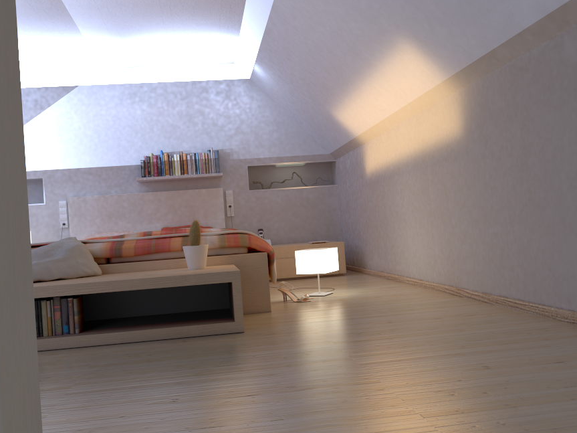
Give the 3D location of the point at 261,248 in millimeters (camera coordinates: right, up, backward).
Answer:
(-170, -199, -3665)

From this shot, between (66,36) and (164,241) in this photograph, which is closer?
(164,241)

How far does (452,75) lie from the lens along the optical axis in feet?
11.4

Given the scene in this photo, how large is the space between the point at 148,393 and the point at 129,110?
5054mm

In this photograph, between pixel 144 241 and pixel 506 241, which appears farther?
pixel 144 241

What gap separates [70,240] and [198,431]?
7.40 feet

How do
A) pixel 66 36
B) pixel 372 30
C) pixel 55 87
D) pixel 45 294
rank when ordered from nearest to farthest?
1. pixel 45 294
2. pixel 372 30
3. pixel 66 36
4. pixel 55 87

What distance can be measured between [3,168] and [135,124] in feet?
18.6

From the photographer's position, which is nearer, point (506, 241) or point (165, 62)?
point (506, 241)

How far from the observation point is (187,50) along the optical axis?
6030mm

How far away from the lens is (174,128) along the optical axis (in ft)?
21.4

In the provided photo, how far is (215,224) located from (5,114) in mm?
5439

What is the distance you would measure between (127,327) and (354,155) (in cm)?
356

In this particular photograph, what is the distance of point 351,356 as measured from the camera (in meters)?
2.23

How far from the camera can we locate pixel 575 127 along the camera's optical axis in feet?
8.19

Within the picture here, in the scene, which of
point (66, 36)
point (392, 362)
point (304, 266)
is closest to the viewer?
point (392, 362)

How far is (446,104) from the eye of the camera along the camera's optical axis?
12.3 ft

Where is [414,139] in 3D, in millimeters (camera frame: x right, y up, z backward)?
(909, 557, -4319)

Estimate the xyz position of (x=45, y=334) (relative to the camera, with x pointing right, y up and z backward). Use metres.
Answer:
(-1.18, -0.57, -2.85)

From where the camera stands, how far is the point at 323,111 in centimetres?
570

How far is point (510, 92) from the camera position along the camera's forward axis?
9.78ft

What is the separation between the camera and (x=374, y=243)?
18.0 ft

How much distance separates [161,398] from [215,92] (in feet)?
17.0
